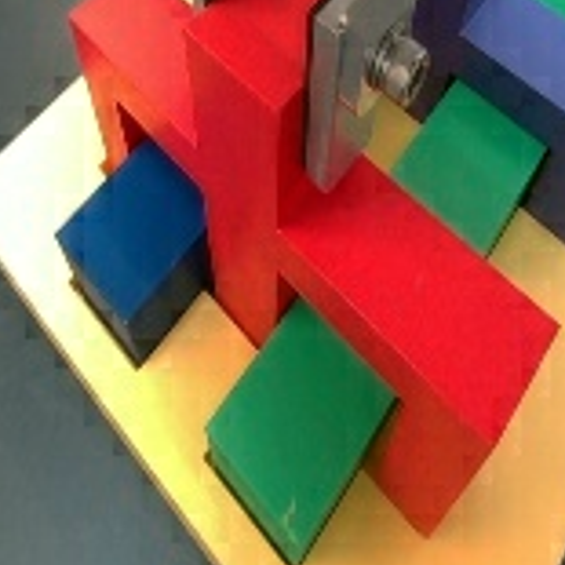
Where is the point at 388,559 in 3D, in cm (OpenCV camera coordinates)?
(3.2, 6.3, 18.0)

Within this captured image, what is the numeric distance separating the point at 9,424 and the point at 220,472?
0.377 ft

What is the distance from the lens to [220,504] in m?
0.184

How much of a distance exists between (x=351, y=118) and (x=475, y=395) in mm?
56

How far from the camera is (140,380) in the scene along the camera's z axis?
0.197m

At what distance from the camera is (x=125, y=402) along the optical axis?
194 millimetres

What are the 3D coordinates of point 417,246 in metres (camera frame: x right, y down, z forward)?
(0.035, -0.007, 0.151)

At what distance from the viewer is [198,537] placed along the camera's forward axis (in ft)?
0.629

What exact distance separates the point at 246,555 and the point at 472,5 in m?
0.157

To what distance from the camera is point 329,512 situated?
0.167 metres

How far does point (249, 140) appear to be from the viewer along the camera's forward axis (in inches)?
5.45

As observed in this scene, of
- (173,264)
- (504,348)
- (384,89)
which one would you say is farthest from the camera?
(173,264)

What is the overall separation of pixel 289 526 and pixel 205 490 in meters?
0.040

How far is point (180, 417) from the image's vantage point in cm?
19.3

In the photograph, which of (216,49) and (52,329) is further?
(52,329)

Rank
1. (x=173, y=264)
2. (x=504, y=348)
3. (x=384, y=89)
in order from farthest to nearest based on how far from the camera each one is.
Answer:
(x=173, y=264), (x=504, y=348), (x=384, y=89)

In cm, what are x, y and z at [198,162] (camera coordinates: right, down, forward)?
(-2.5, -2.7, 16.6)

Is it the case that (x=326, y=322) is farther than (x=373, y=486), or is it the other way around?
(x=373, y=486)

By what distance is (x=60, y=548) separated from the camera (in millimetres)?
228

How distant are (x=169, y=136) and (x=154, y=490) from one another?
0.118 meters

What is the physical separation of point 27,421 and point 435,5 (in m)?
0.210

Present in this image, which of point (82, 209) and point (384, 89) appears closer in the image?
point (384, 89)

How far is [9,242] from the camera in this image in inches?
8.44
